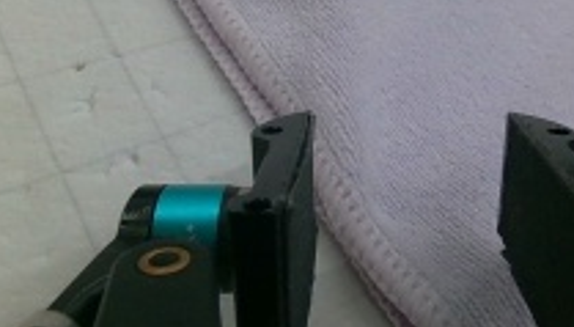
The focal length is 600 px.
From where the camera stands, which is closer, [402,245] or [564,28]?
[402,245]

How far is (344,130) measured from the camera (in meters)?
0.12

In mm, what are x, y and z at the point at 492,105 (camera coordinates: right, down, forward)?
(51, -14, 142)

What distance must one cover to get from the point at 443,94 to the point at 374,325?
58 mm

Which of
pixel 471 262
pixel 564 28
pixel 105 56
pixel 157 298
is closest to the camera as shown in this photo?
pixel 157 298

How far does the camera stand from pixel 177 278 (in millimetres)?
67

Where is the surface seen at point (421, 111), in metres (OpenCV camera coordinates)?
(0.031, -0.012, 0.132)

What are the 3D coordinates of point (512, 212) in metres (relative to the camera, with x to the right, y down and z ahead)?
(0.037, 0.008, 0.094)

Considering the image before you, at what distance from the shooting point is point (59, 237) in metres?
0.11

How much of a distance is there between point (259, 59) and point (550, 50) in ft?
0.28

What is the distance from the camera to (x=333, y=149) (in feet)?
0.37

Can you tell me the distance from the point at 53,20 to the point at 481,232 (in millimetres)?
102

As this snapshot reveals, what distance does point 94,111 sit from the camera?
4.95 inches

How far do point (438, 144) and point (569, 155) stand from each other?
44 mm

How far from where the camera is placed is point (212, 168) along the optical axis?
0.12m

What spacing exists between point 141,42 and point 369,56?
0.05 metres

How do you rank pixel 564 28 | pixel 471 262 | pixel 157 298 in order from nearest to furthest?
pixel 157 298, pixel 471 262, pixel 564 28

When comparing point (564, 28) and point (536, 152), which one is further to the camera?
point (564, 28)

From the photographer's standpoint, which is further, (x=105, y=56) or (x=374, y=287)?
(x=105, y=56)

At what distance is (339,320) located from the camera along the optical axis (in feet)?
0.36

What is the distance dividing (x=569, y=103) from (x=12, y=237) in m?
0.13

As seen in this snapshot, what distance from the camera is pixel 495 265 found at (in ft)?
0.34

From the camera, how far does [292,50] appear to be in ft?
0.44
